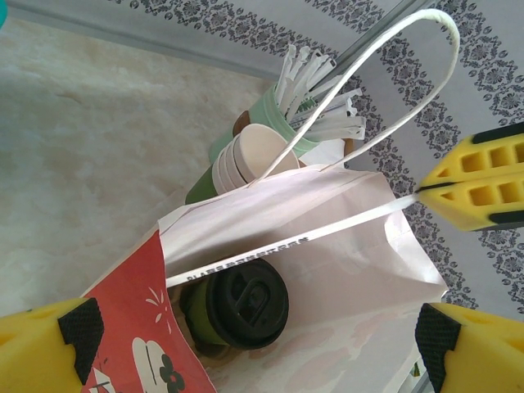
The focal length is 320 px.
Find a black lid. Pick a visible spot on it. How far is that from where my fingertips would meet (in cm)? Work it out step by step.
Where the fingertips would meet: at (259, 316), depth ≈ 9.4 cm
Black lid: at (246, 299), depth ≈ 29.3 cm
Forward = object depth − fingertip depth = 29.3 − 9.4 = 19.9 cm
Right of the fingertips ≈ -1.0 cm
Down from the fingertips ≈ 5.7 cm
Distance = √(forward² + right² + down²) = √(19.9² + (-1.0)² + 5.7²) = 20.7 cm
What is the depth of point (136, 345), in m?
0.156
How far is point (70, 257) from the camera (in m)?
0.331
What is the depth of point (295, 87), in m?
0.363
